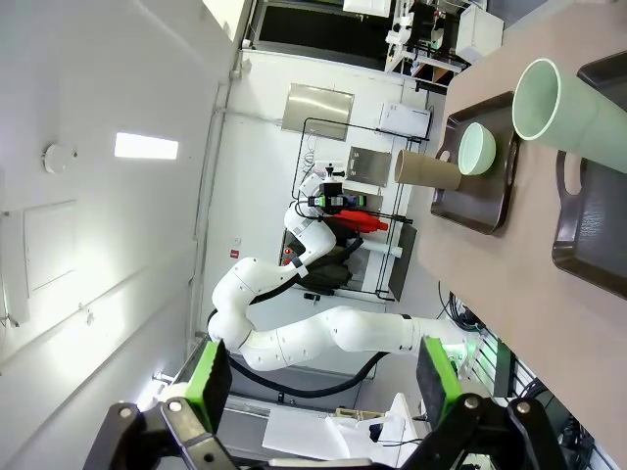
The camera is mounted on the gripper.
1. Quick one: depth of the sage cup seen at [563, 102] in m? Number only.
0.24
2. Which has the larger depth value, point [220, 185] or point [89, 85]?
point [220, 185]
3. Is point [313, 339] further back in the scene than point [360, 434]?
nope
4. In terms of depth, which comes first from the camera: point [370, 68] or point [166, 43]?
point [166, 43]
